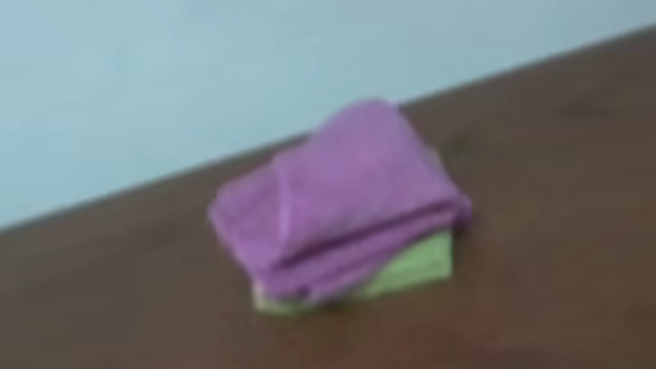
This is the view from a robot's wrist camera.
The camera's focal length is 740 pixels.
300 millimeters of clearance, enough for the purple cloth? (yes/no)
yes
How far is the purple cloth from where the picture was taken? No need to be exact. Reply in plain English.
I'd say 495 millimeters.
